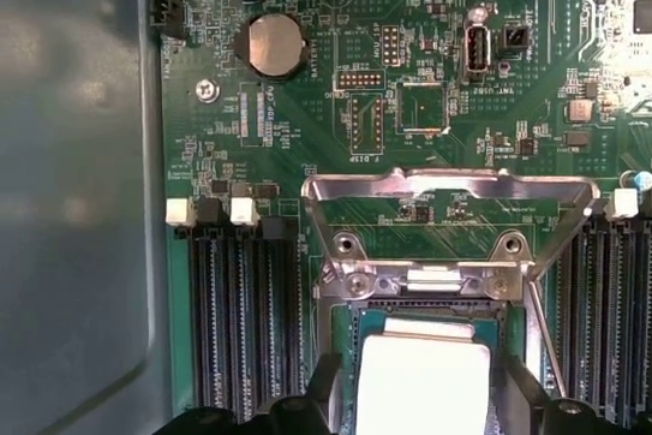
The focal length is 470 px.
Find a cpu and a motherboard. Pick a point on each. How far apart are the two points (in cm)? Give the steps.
Cpu: at (422, 401), depth ≈ 15.6 cm
Motherboard: at (360, 70), depth ≈ 15.8 cm
Difference in the image plane ≈ 11.2 cm
Depth difference = 15.8 - 15.6 = 0.2 cm
Distance = sqrt(difference in the image plane^2 + depth difference^2) = sqrt(11.2^2 + 0.2^2) = 11.2 cm
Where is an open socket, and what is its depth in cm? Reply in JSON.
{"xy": [357, 349], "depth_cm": 15.8}
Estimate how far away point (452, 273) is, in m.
0.155
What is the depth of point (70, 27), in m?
0.122
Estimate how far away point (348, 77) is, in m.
0.158
